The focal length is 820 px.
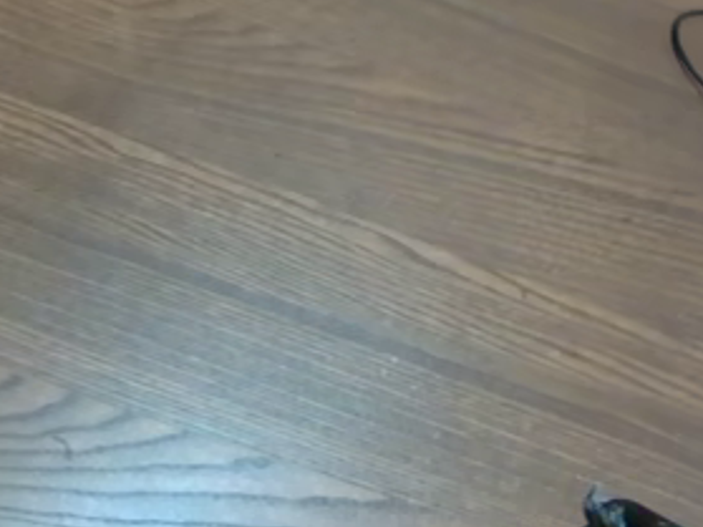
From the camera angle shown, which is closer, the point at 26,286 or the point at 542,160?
the point at 26,286

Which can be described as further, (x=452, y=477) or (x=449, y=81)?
(x=449, y=81)

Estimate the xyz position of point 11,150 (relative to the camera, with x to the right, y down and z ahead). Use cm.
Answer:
(-19.8, -6.6, 45.2)

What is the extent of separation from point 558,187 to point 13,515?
1.362 feet

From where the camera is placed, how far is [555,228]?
0.586 meters

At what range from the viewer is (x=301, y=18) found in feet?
1.885

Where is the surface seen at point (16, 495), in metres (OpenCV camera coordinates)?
(-0.165, 0.115, 0.385)

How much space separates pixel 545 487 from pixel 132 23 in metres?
0.383

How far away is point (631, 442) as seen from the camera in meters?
0.540

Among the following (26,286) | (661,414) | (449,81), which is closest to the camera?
(26,286)

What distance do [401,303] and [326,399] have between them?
0.082 meters

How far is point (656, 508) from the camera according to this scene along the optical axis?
0.529 metres

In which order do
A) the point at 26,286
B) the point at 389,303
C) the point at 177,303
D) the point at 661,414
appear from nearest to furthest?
1. the point at 26,286
2. the point at 177,303
3. the point at 389,303
4. the point at 661,414

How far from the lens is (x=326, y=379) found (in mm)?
476

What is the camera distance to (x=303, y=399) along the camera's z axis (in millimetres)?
465

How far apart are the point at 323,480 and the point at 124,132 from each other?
0.770 feet

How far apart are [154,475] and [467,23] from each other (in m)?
0.407

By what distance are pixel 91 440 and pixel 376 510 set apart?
0.159 m

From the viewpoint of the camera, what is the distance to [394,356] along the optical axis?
1.637 ft

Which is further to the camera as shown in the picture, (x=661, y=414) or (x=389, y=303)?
(x=661, y=414)

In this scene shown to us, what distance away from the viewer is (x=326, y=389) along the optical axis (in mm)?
474

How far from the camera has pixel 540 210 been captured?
1.926 ft

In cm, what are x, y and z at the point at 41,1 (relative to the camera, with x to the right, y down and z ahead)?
(-19.9, -17.0, 49.8)
